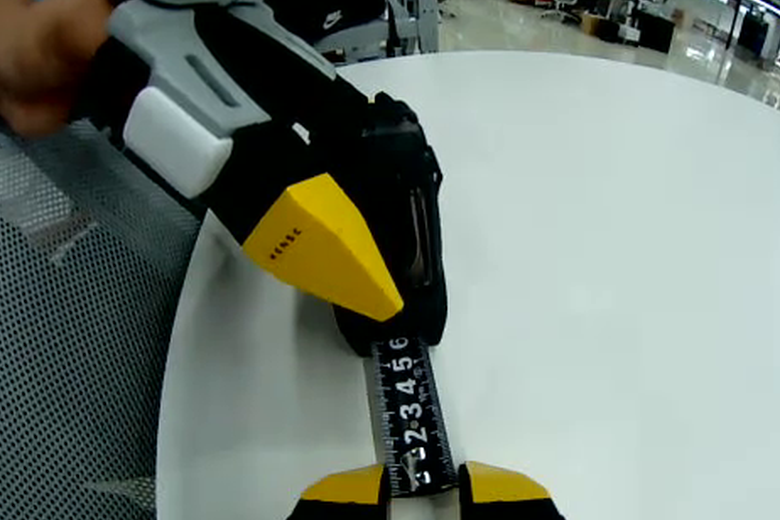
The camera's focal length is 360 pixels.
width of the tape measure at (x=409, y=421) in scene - 0.023 m
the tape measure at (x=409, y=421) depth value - 0.119 m
